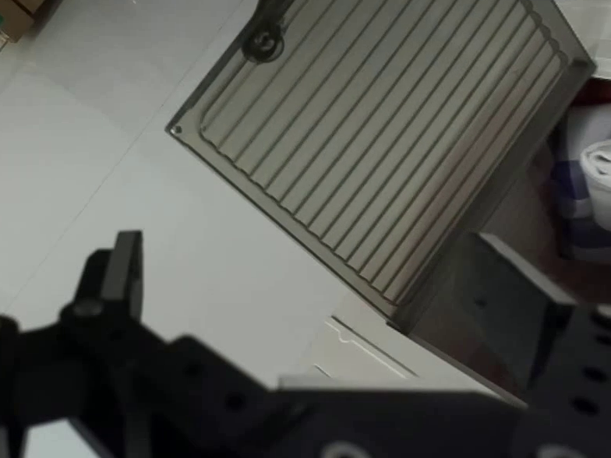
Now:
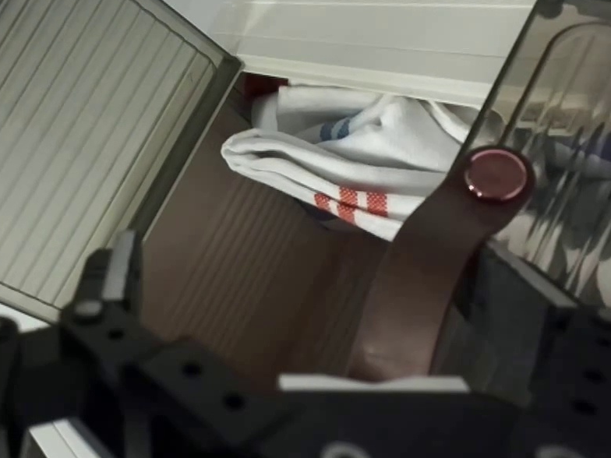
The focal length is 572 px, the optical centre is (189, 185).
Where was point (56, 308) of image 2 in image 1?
[379, 292]
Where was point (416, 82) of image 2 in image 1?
out of view
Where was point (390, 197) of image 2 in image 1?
out of view
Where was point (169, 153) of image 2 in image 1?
[505, 151]
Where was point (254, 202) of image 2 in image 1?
[517, 217]
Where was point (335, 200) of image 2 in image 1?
out of view
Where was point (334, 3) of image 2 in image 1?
out of view
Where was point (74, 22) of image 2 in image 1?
[451, 4]
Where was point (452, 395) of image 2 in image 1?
on the gripper
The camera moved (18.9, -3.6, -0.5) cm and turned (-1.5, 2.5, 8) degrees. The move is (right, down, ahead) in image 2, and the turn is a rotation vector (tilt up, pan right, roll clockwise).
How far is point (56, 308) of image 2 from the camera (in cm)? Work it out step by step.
Match in image 1: (379, 292)
Lens distortion: small
Without the rotation = (379, 292) rotated by (1.5, -2.5, -8) degrees = (363, 250)
Disparity in x = 363 - 56 = 307 px
Pixels from centre = 363 - 189 = 174 px
Depth = (focal length × move right - pixels from centre × move ahead) / disparity = (572 × 18.9 - 174 × (-0.5)) / 307 = (10810.8 - (-87)) / 307 = 10897.8 / 307 = 35.5 cm
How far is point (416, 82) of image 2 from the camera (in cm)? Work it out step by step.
Match in image 1: out of view, so can't triangulate
Depth ≈ 26.6 cm
